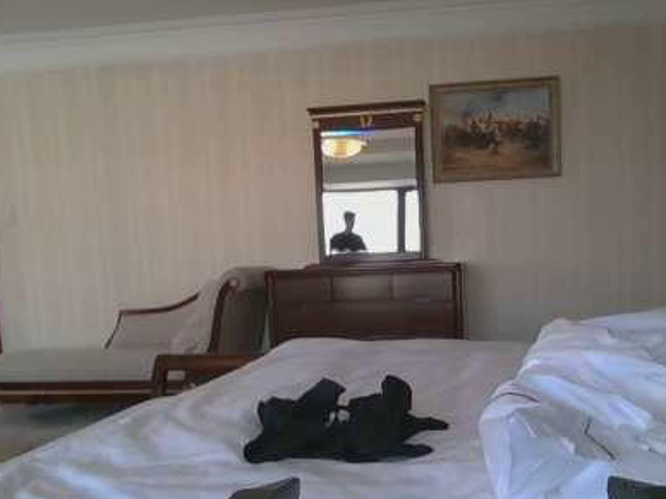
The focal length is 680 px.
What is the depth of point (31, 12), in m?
3.937
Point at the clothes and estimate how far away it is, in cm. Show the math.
Position in the image: (342, 424)
Opposite edges: (261, 425), (429, 416)
Size in pixels = sqrt((429 - 261)**2 + (425 - 416)**2) = 168 px
Physical size ~ 28.3 cm
Depth = focal length * physical size / size in pixels = 680 * 28.3 / 168 = 114.5 cm
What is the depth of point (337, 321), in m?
3.858
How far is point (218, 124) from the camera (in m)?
4.264
